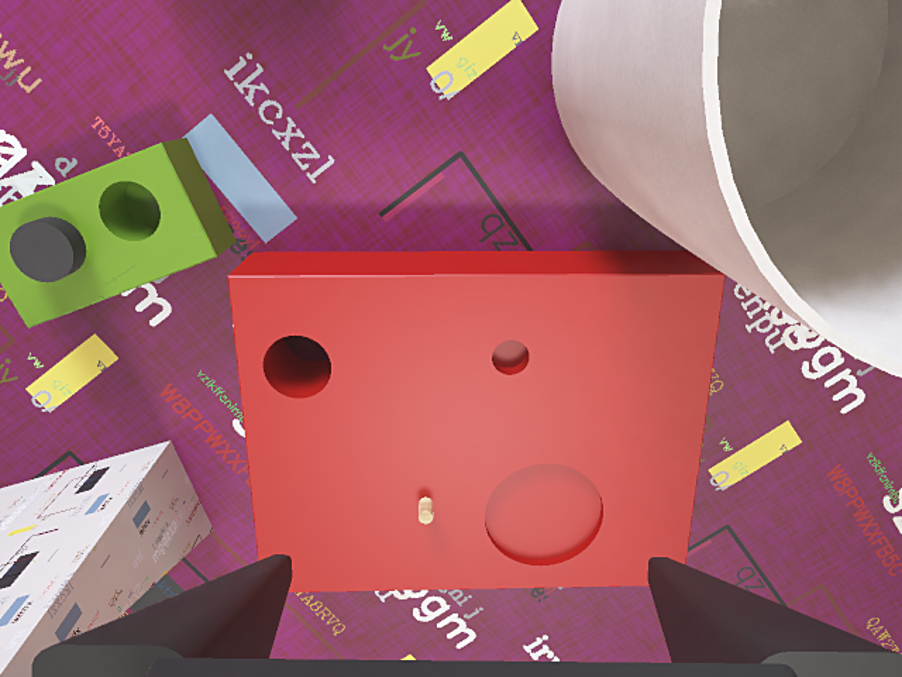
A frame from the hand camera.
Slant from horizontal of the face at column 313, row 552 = 0 degrees
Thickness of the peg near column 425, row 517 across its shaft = 0.5 centimeters
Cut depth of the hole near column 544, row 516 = 0.4 centimeters
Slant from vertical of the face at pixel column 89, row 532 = 0 degrees
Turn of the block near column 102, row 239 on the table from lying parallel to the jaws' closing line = 20 degrees
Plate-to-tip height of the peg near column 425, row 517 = 0.9 centimeters
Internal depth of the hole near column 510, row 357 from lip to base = 0.6 centimeters
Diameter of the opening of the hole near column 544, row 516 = 4.2 centimeters
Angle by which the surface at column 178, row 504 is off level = 90 degrees
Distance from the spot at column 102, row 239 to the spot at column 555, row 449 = 16.2 centimeters
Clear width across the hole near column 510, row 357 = 1.2 centimeters
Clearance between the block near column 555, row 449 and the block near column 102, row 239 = 0.7 centimeters
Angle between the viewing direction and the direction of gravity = 20 degrees
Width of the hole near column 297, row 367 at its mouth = 2.2 centimeters
